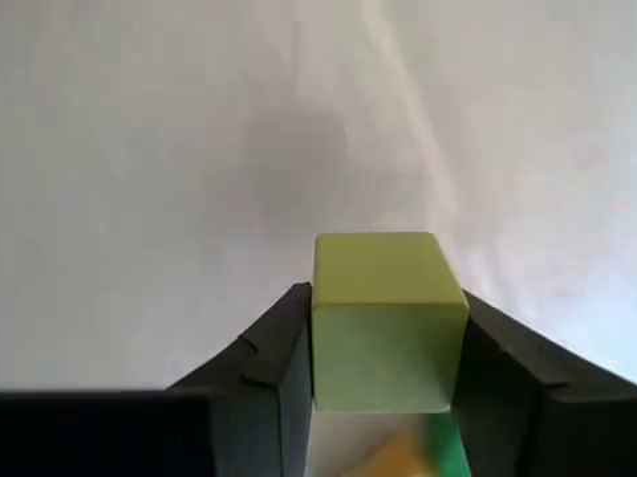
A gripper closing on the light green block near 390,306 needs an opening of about 0.030 m.
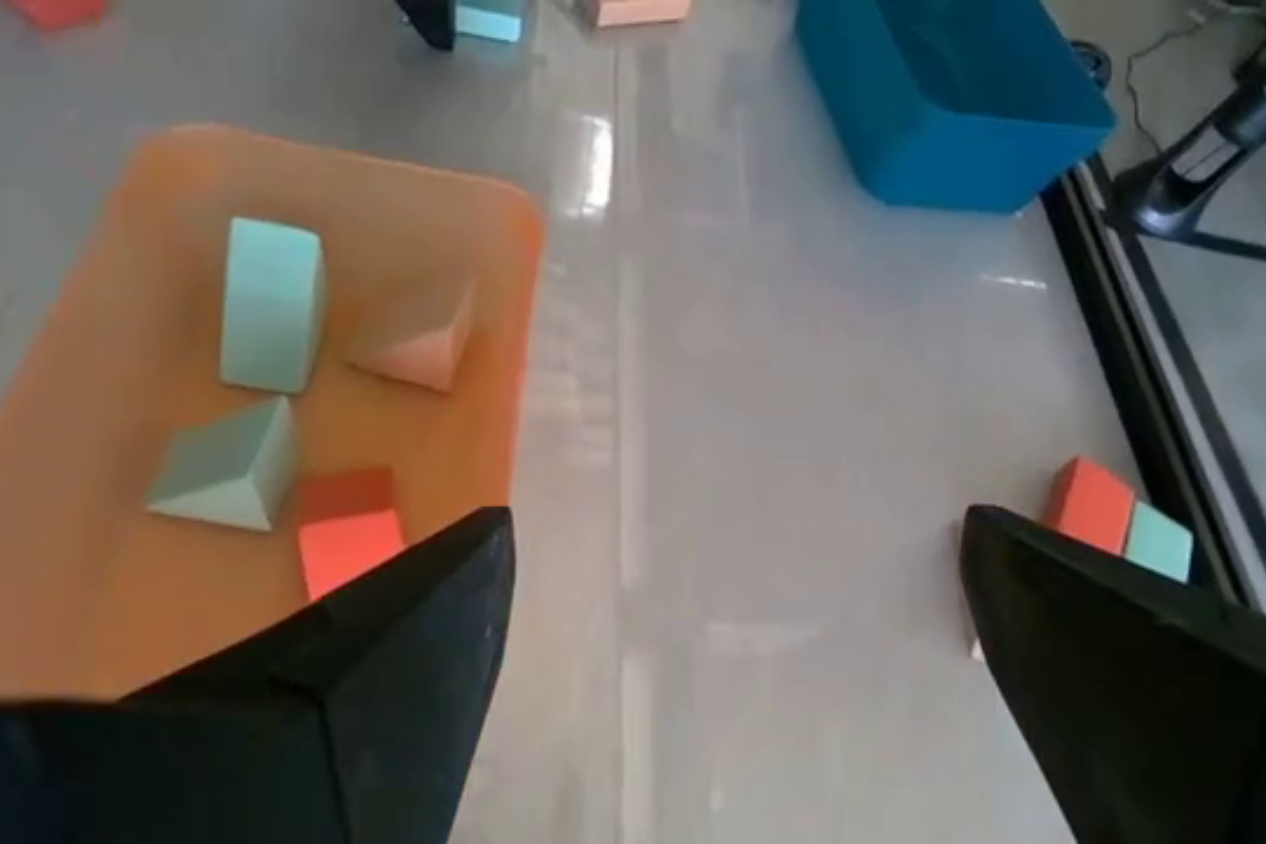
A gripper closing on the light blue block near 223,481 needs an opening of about 0.040 m.
